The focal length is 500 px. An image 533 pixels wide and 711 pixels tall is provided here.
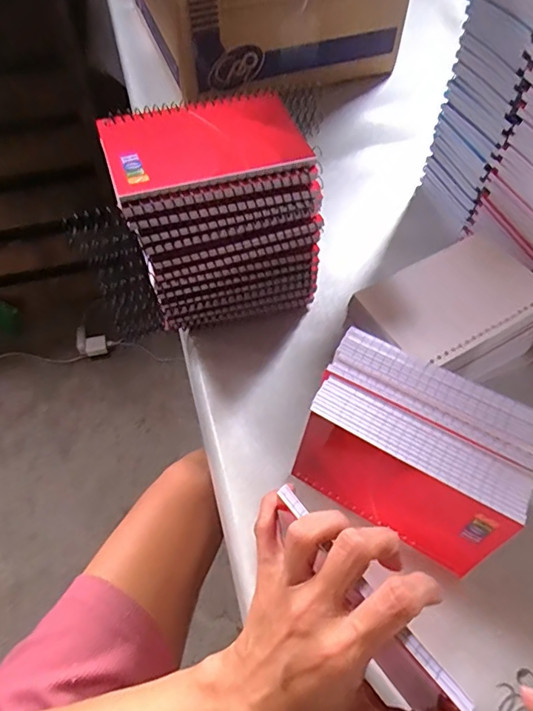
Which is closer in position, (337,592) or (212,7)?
(337,592)

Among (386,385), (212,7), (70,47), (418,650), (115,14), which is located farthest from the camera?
(70,47)

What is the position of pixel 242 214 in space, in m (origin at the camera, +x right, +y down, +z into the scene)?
(-0.016, -0.095, 0.335)

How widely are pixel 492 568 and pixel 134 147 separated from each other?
36.8 cm

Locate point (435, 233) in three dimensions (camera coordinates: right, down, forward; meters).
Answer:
(0.168, -0.121, 0.491)

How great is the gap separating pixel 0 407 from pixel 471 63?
122.2 centimetres

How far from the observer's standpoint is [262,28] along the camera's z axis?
536 millimetres

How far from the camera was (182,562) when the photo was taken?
0.490m

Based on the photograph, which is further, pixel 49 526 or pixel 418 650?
pixel 49 526

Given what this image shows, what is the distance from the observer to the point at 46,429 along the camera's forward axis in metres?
1.203

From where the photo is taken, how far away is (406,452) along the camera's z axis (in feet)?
0.952

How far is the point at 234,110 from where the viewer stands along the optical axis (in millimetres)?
339

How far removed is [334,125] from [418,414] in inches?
16.43

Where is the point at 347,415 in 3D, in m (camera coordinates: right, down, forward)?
(0.049, 0.036, 0.301)

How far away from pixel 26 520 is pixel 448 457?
3.577 ft

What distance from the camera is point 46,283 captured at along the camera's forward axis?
1330 millimetres

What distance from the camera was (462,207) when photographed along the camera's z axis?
47.0 centimetres

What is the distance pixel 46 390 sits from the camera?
1.265 meters

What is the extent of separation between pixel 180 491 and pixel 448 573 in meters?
0.280

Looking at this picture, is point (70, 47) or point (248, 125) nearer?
point (248, 125)

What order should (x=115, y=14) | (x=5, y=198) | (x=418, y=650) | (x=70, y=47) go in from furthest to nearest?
1. (x=5, y=198)
2. (x=70, y=47)
3. (x=115, y=14)
4. (x=418, y=650)

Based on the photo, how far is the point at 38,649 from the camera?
42.5 cm

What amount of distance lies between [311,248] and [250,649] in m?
0.272
